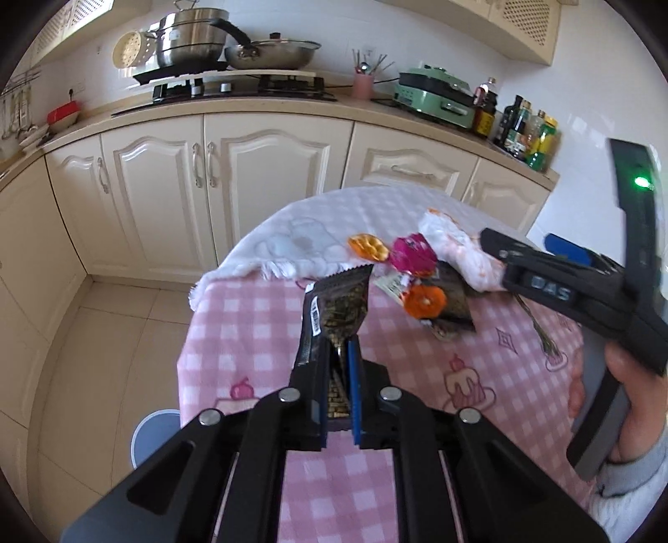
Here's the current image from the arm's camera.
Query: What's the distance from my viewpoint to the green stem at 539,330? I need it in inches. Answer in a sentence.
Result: From where the picture was taken, the green stem at 539,330 is about 8.8 in away.
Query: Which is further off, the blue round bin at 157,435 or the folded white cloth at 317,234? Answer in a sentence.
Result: Of the blue round bin at 157,435 and the folded white cloth at 317,234, the camera is farther from the blue round bin.
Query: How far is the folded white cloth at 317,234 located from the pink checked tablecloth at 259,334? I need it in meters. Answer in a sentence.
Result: The vector from the folded white cloth at 317,234 to the pink checked tablecloth at 259,334 has a length of 0.132 m.
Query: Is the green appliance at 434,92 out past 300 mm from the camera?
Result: yes
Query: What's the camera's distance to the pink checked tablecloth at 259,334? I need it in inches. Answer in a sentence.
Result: The camera is separated from the pink checked tablecloth at 259,334 by 6.9 in.
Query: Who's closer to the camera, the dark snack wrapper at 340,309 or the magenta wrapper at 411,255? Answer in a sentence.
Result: Depth-wise, of the dark snack wrapper at 340,309 and the magenta wrapper at 411,255, the nearer is the dark snack wrapper.
